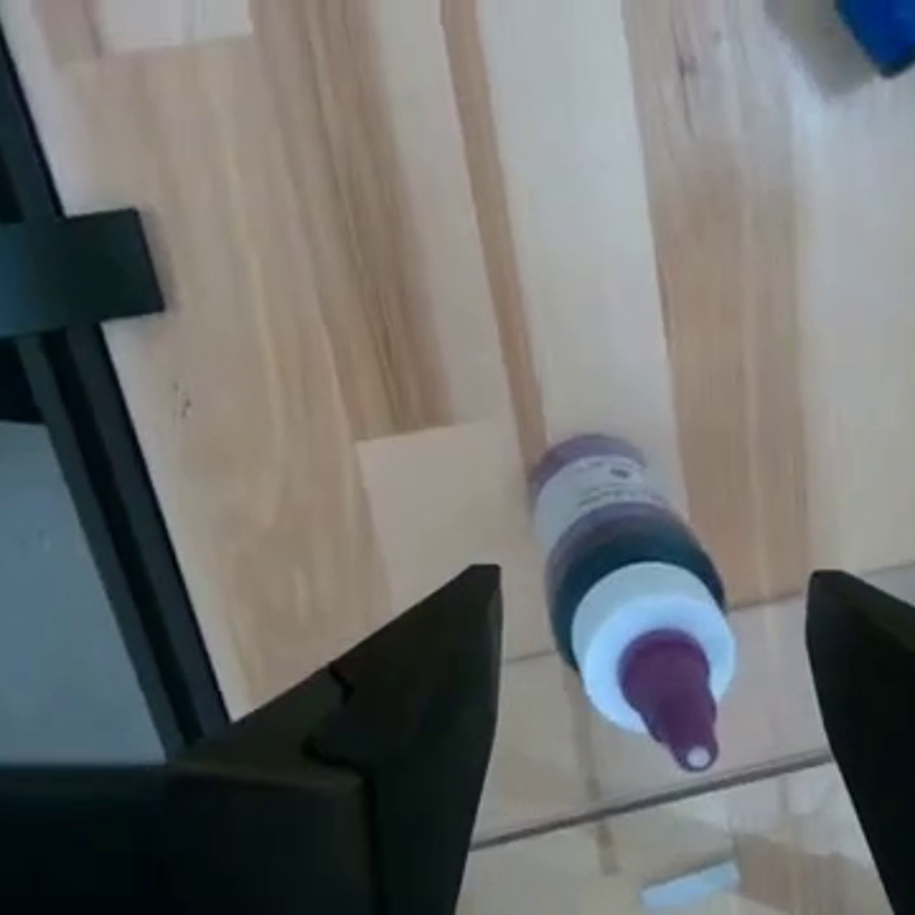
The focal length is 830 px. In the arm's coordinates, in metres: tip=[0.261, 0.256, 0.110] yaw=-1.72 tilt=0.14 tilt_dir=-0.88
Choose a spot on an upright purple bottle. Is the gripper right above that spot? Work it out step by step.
Upright purple bottle: pixel (626, 611)
Spot straight below the gripper: (577, 414)
Gap right in the image: about 0.000 m
Gap up in the image: about -0.016 m
Image right, in the arm's axes = (cos(yaw), sin(yaw)) = (cos(-1.72), sin(-1.72)) = (-0.149, -0.989)
Image up, in the arm's axes = (-sin(yaw), cos(yaw)) = (0.989, -0.149)
Move = gap right * image right + gap up * image up = 0.000 * (-0.149, -0.989) + (-0.016) * (0.989, -0.149) = (-0.016, 0.002) m
Target = tip + move = (0.261, 0.256) + (-0.016, 0.002) = (0.245, 0.258) m
Distance to move = sqrt((-0.016)^2 + 0.002^2) = 0.016 m
Lined up (within 0.02 m)? 0.016 < 0.02, so yes
